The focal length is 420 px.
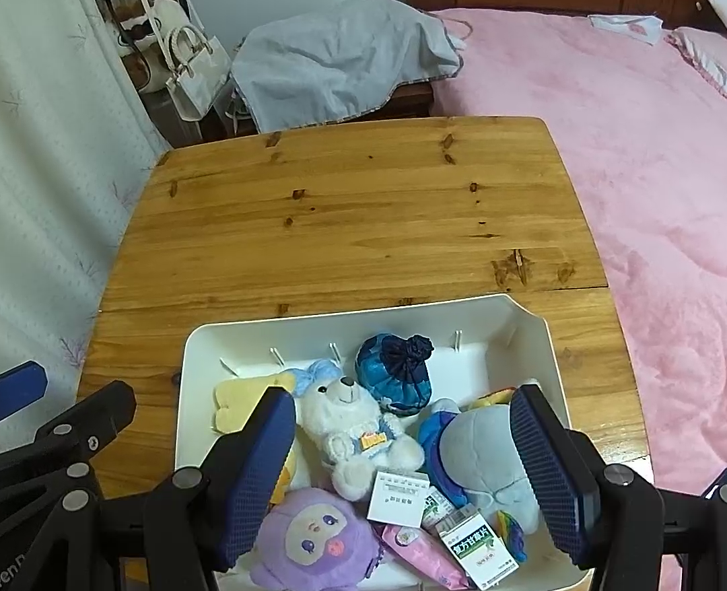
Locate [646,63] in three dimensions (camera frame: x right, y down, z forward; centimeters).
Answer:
(82.0, -69.0, 87.2)

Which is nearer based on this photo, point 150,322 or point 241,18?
point 150,322

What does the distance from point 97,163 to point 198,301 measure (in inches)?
16.70

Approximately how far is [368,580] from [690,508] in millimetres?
320

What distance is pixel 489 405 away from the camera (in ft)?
1.036

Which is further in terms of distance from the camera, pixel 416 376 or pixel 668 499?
pixel 416 376

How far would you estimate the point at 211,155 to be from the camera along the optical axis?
24.73 inches

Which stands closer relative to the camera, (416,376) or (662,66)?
(416,376)

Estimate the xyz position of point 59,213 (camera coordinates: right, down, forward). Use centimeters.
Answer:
(-53.0, -13.4, 56.7)

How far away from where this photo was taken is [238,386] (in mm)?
355

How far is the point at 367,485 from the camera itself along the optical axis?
0.961 ft

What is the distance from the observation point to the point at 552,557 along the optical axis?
0.837ft

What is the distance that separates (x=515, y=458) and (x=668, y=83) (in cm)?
116.5

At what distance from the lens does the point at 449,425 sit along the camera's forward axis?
0.331 metres

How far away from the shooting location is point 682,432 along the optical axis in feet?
1.383

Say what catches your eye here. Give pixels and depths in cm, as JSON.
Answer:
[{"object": "wooden table", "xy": [344, 215], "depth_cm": 51.7}, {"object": "dark blue pouch", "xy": [395, 373], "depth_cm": 35.4}, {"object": "grey-blue plush", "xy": [482, 457], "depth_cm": 28.7}, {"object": "white bear", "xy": [355, 433], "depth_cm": 32.3}, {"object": "purple plush", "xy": [311, 548], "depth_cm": 26.4}, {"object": "pink bed", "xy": [701, 215], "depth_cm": 59.2}]

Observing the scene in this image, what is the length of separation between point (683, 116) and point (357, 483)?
1.096m

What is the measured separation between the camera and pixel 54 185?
1.744 feet
